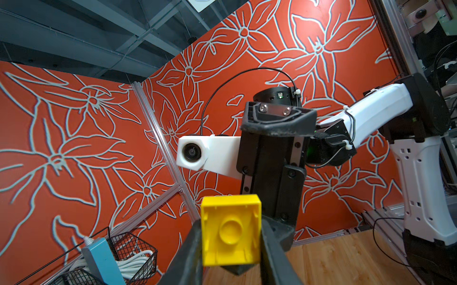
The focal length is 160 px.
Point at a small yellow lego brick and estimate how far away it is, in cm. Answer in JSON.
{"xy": [227, 224], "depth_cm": 8.0}
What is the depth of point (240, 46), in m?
0.667
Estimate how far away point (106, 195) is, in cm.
52.8
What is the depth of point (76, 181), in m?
0.470
